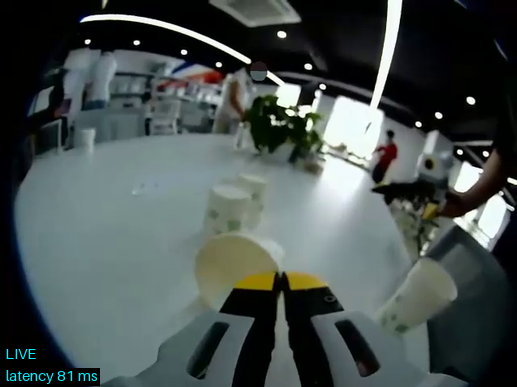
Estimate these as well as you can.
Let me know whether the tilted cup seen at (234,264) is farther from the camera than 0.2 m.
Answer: No.
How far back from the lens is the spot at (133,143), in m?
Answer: 0.523 m.
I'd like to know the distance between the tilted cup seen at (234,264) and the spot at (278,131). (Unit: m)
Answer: 0.642 m.
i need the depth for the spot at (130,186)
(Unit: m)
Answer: 0.270 m.
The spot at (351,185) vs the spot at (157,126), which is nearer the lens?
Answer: The spot at (351,185).
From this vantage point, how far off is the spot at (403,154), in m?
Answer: 4.254 m.
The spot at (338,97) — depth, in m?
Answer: 4.748 m.
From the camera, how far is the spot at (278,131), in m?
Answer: 0.669 m.
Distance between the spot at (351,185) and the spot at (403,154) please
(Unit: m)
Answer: 5.135 m.
